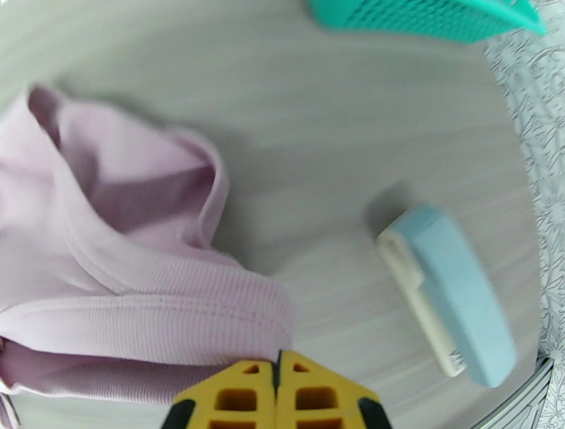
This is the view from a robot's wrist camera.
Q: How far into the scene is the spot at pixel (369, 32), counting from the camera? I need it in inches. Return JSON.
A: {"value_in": 8.5}
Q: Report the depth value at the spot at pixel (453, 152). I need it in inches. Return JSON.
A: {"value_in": 8.4}
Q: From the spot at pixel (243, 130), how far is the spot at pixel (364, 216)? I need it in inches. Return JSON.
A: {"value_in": 4.0}
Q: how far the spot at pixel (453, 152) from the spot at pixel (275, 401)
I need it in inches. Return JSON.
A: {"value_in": 9.2}
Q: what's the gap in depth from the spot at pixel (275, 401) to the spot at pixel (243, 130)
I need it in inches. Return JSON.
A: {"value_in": 5.2}
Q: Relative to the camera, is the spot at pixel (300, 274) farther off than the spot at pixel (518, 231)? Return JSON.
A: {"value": false}
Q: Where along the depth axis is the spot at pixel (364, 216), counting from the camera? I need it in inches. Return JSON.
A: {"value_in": 7.9}
